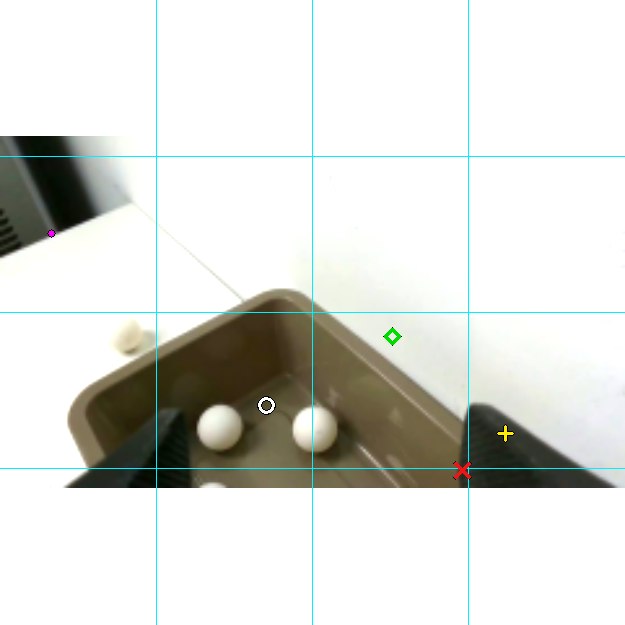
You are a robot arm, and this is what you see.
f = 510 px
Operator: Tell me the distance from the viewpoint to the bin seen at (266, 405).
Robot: Looks like 20.4 in.
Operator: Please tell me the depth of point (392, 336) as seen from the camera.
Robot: Its depth is about 16.6 in.
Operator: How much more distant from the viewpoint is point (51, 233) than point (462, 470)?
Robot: About 33.2 in.
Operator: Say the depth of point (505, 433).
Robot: I'd estimate 3.9 in.
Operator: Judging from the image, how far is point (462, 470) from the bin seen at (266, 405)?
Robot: ~16.3 in
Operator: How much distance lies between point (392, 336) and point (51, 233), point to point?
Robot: My estimate is 31.1 in.
